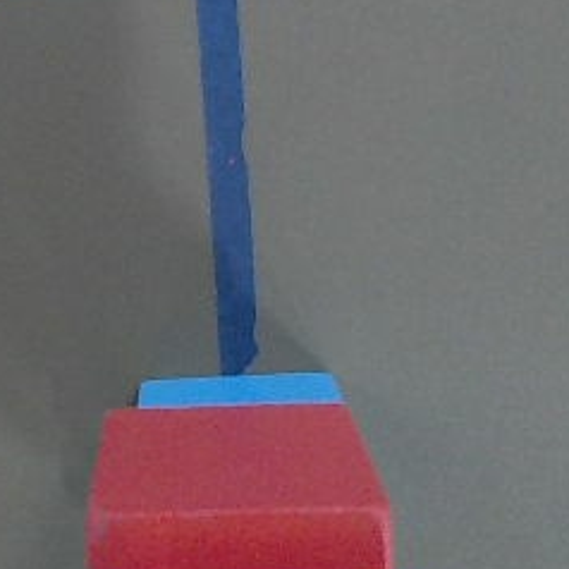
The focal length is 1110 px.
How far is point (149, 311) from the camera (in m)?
0.279
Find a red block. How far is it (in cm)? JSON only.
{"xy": [211, 496], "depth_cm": 19.2}
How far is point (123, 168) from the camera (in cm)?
27.4
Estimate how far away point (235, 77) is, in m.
0.271
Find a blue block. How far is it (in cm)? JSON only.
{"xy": [233, 383], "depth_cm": 27.5}
